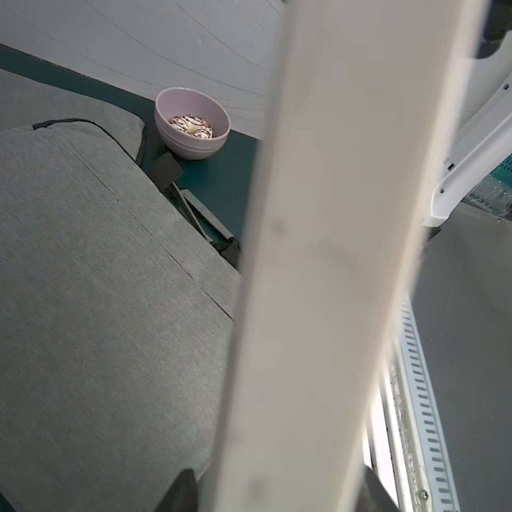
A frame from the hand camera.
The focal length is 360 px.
The physical width of the pink bowl comes out to 12.2 centimeters.
